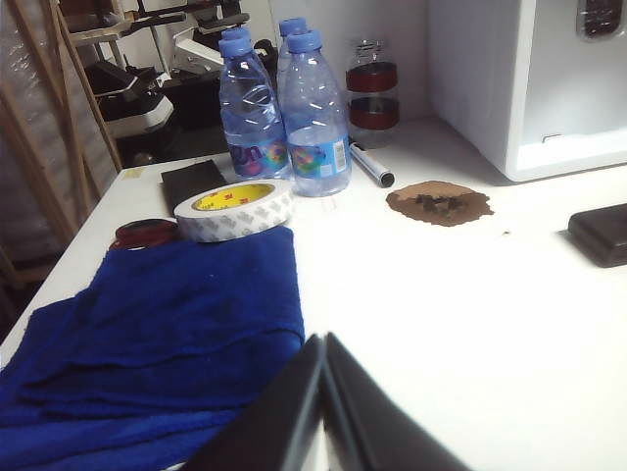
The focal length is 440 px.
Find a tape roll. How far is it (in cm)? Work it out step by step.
Location: (233, 210)
Endpoints: (179, 226), (293, 195)
Size in the image = √((293 − 179)² + (226 − 195)²) = 118 px
True size ≈ 11.2 cm
Depth = focal length × true size ÷ size in the image = 440 × 11.2 ÷ 118 = 41.8 cm
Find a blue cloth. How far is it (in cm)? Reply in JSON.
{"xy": [162, 335], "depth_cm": 30.1}
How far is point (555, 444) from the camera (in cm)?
23.2
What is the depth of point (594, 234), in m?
0.34
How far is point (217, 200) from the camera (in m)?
0.46
